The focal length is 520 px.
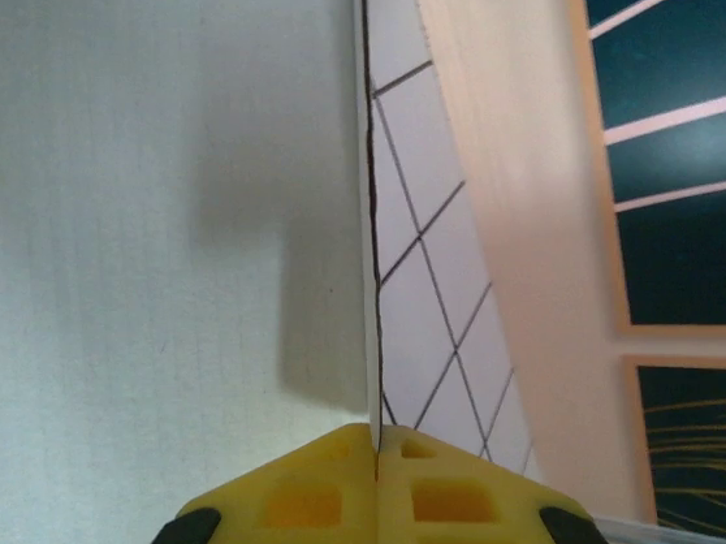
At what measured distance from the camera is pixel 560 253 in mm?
424

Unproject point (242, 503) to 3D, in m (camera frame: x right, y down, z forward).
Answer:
(-0.015, 0.029, 0.066)

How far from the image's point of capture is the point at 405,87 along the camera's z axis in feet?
1.151

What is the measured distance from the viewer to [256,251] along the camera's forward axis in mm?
227

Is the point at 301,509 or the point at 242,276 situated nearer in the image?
the point at 301,509

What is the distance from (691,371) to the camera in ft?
1.393

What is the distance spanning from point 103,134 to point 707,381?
47.2 centimetres

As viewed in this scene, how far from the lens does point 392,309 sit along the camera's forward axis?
1.053 ft

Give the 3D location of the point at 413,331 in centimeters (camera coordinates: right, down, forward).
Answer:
(3.3, 3.9, 34.2)

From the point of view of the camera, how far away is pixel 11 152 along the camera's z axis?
0.147 m

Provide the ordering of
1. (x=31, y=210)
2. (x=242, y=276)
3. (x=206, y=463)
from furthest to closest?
1. (x=242, y=276)
2. (x=206, y=463)
3. (x=31, y=210)

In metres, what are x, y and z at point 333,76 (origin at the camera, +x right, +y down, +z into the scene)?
(-0.016, -0.108, 0.282)

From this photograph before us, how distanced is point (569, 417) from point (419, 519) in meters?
0.492

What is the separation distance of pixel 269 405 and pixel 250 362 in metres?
0.023

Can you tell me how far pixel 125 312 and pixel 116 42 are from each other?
9.4 cm

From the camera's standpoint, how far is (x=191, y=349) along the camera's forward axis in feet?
0.644

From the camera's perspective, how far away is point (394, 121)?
33.6 centimetres

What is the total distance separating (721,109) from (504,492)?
0.358m

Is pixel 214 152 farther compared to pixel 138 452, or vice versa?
pixel 214 152

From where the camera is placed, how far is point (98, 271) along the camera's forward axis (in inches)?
6.57

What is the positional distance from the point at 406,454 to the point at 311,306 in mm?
179

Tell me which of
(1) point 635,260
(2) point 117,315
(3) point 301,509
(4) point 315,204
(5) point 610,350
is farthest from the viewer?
(5) point 610,350

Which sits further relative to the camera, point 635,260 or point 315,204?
point 635,260
